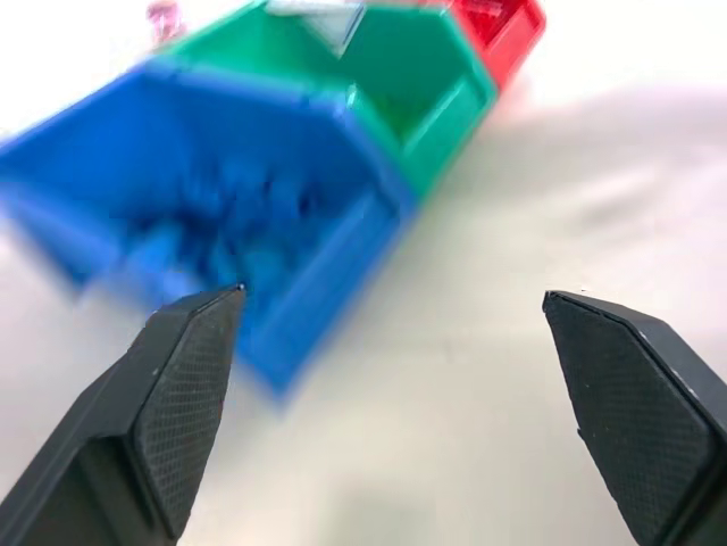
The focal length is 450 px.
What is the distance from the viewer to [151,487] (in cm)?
6.0

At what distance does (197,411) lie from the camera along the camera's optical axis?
7.3 cm

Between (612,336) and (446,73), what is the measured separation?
0.26 m

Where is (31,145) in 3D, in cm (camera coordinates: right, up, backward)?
(-15.7, 6.2, -21.0)

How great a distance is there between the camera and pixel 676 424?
0.06 metres

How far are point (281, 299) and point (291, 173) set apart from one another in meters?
0.10

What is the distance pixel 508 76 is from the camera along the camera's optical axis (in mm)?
307

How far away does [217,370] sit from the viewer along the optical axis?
0.08 metres

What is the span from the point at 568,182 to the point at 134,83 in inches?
10.03

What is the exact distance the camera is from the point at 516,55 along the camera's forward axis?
322mm

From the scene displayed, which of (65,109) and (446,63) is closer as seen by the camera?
(65,109)

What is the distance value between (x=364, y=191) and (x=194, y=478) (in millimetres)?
170

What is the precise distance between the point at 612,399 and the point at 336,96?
0.18 meters

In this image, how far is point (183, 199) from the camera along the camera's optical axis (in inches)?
10.58

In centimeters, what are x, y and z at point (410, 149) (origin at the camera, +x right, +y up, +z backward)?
(2.4, 6.5, -23.1)

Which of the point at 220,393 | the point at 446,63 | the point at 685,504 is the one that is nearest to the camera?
the point at 685,504

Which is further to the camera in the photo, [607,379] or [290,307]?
[290,307]

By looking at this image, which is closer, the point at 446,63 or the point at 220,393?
the point at 220,393

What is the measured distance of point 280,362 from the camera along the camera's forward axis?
16.7 cm

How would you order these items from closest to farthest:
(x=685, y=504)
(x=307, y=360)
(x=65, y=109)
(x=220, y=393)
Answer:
(x=685, y=504)
(x=220, y=393)
(x=307, y=360)
(x=65, y=109)

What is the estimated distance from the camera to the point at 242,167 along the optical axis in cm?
26.5

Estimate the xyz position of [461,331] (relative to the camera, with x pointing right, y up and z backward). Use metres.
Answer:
(0.045, -0.026, -0.208)

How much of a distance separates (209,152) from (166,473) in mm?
245
